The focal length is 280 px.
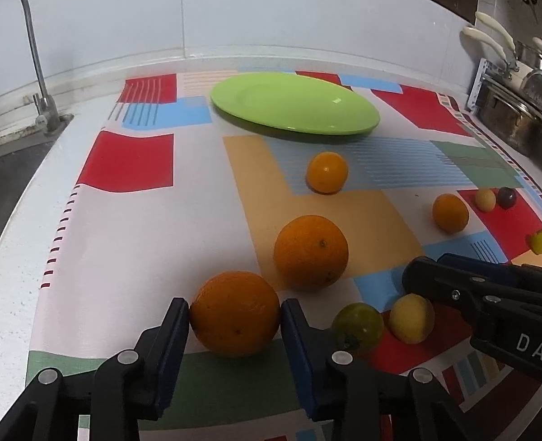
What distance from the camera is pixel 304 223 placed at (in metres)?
0.145

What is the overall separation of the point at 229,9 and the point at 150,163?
324mm

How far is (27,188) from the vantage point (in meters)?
0.196

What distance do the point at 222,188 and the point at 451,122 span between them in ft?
1.623

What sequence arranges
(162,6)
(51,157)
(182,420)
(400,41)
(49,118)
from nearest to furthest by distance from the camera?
1. (182,420)
2. (51,157)
3. (49,118)
4. (162,6)
5. (400,41)

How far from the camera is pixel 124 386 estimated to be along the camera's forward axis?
57 mm

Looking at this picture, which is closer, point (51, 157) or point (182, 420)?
point (182, 420)

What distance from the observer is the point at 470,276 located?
0.105 m

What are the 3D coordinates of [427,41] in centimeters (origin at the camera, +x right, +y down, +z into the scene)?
(36.6, -39.9, 45.5)

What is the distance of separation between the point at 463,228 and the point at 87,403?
26.3 centimetres

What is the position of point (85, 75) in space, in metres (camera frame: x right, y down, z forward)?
(-0.303, -0.255, 0.345)

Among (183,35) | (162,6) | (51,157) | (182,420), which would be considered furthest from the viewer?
(183,35)

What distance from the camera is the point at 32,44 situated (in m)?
0.213

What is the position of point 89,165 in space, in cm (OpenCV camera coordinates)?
(-15.5, -5.0, 19.9)

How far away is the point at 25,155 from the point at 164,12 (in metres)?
0.308

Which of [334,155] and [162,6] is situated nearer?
[334,155]

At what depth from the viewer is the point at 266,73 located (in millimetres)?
397

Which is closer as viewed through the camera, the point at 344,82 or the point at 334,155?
the point at 334,155

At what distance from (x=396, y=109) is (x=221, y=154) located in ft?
1.122

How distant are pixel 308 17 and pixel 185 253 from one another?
0.460m

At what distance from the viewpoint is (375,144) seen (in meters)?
0.301

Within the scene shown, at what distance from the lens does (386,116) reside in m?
0.382

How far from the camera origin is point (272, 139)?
0.906 ft
